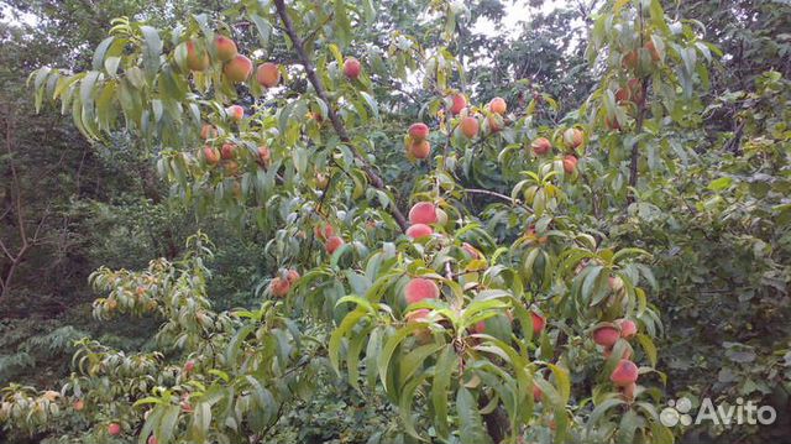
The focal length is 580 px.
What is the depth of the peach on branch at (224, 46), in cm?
120.8
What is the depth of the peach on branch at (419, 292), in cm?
84.1
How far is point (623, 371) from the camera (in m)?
1.117
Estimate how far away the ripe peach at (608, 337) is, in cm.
112.2
